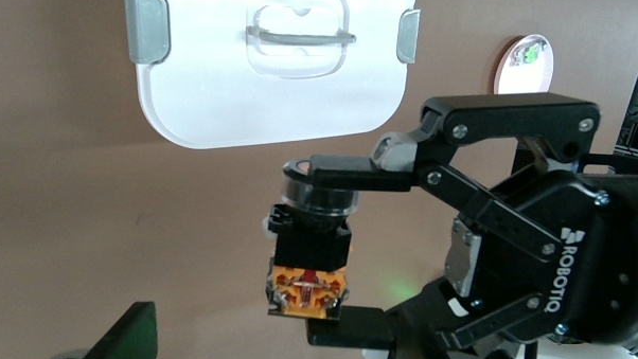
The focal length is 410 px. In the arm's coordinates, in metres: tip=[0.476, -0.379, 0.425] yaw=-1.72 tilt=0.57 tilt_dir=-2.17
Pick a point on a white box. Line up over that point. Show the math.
White box: pixel (279, 107)
Where the gripper would land: (267, 314)
Error right in the image ≈ 0.140 m
Error up in the image ≈ 0.035 m
Image right, in the arm's axes = (cos(yaw), sin(yaw)) = (cos(-1.72), sin(-1.72)) = (-0.149, -0.989)
Image up, in the arm's axes = (-sin(yaw), cos(yaw)) = (0.989, -0.149)
Move = error right × image right + error up × image up = 0.140 × (-0.149, -0.989) + 0.035 × (0.989, -0.149) = (0.014, -0.144) m
Goal = tip + move = (0.476, -0.379) + (0.014, -0.144) = (0.490, -0.523) m
Length of the move = √(0.014² + (-0.144)²) = 0.145 m
Lined up before moving (within 0.02 m)? 0.145 ≥ 0.02, so no
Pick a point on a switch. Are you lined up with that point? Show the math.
Switch: pixel (308, 267)
Where the gripper would land: (267, 314)
Error right in the image ≈ 0.017 m
Error up in the image ≈ 0.020 m
Image right, in the arm's axes = (cos(yaw), sin(yaw)) = (cos(-1.72), sin(-1.72)) = (-0.149, -0.989)
Image up, in the arm's axes = (-sin(yaw), cos(yaw)) = (0.989, -0.149)
Move = error right × image right + error up × image up = 0.017 × (-0.149, -0.989) + 0.020 × (0.989, -0.149) = (0.017, -0.020) m
Goal = tip + move = (0.476, -0.379) + (0.017, -0.020) = (0.493, -0.399) m
Length of the move = √(0.017² + (-0.020)²) = 0.026 m
Lined up (within 0.02 m)? 0.026 ≥ 0.02, so no
